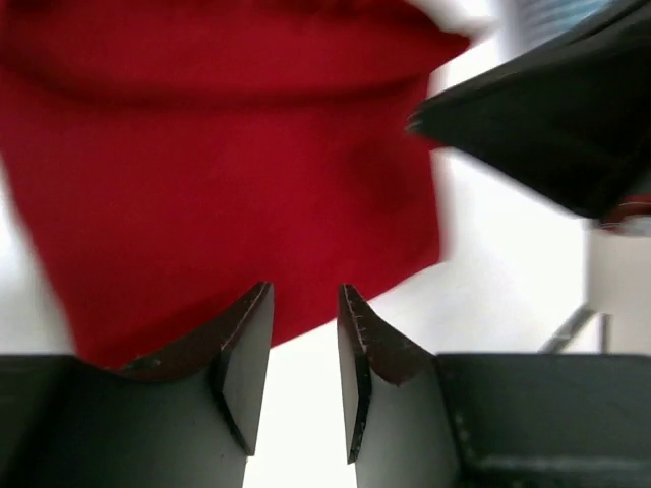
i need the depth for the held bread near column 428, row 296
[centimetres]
I can't see the held bread here.

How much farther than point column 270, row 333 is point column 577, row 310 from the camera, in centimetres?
45.7 centimeters.

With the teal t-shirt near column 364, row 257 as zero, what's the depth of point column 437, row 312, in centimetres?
The camera can't see the teal t-shirt from here.

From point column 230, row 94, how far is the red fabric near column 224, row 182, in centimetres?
About 4.4 centimeters.

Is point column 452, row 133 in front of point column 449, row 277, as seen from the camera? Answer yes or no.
Yes.

